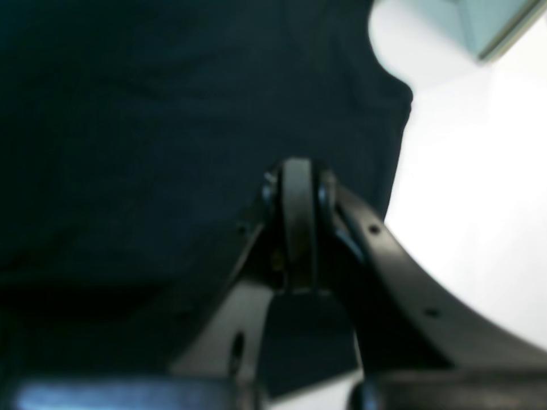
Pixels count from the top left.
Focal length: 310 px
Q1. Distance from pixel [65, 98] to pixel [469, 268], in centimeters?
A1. 32.5 cm

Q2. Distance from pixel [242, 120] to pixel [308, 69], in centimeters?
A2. 8.3 cm

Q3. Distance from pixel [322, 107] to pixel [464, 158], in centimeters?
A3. 14.0 cm

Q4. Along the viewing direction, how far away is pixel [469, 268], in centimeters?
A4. 23.4 cm

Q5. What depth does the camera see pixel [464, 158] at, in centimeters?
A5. 27.1 cm

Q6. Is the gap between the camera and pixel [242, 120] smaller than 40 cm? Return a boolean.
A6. true

